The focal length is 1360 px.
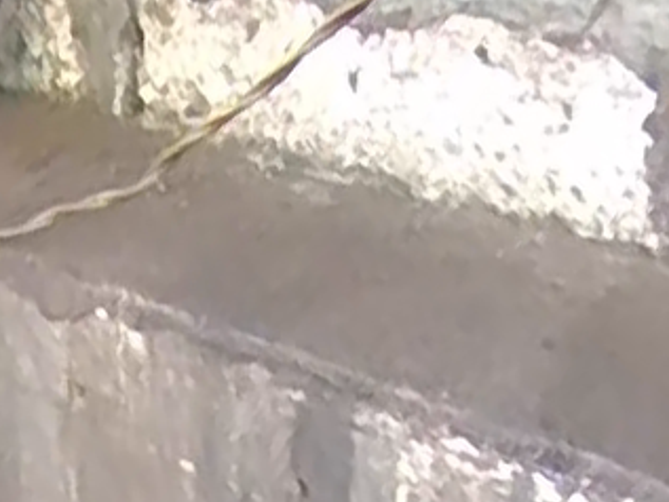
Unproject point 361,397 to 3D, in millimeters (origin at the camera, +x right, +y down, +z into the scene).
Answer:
(12, 65, 600)

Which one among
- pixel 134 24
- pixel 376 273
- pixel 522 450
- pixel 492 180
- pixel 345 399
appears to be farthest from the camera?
pixel 134 24

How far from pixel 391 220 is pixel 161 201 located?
0.462 ft

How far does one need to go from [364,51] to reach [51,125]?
0.269 metres

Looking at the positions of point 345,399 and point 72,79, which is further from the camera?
point 72,79

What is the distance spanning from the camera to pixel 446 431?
1.872 ft

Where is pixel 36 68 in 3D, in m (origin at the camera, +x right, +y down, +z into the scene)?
(-0.220, -0.135, 0.991)

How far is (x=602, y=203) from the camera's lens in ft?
2.356

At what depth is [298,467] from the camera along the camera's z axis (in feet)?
2.076

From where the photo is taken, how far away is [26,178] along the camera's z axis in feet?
2.777

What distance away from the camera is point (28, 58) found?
39.07 inches

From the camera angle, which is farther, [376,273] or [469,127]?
[469,127]

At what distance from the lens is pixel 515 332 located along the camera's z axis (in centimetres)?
63.0

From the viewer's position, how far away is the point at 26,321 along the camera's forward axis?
0.751 m

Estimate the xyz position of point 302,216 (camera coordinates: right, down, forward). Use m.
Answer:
(-0.018, -0.020, 0.762)

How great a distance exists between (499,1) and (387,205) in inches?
5.19

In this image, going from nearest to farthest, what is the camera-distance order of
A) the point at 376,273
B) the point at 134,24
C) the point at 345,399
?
1. the point at 345,399
2. the point at 376,273
3. the point at 134,24

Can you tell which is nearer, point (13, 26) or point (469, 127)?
point (469, 127)

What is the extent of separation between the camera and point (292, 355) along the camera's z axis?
0.617 meters

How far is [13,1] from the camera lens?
987 millimetres

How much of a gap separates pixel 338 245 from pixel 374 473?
15.3cm

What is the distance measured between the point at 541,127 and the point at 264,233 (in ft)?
0.524

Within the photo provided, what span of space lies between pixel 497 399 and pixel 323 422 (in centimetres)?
8.8
